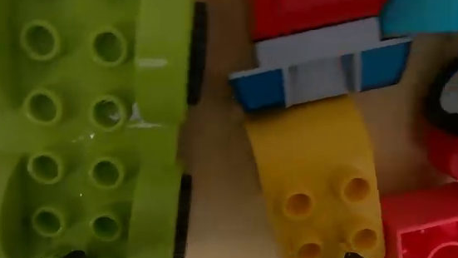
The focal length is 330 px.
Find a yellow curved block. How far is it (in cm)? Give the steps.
Location: (312, 150)
Edge pixels: (267, 203), (375, 175)
Span in pixels = sqrt((375 - 267)^2 + (203 - 175)^2) = 112 px
Physical span ≈ 3.0 cm
Depth = focal length * physical span / span in pixels = 330 * 3.0 / 112 = 8.8 cm
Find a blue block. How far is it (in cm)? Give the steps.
Location: (384, 62)
Edge pixels: (361, 71), (405, 62)
Span in pixels = sqrt((405 - 361)^2 + (71 - 62)^2) = 45 px
Physical span ≈ 1.2 cm
Depth = focal length * physical span / span in pixels = 330 * 1.2 / 45 = 8.8 cm
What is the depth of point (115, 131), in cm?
8.3
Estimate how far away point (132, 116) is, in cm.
8.3
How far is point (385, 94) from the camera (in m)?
0.103
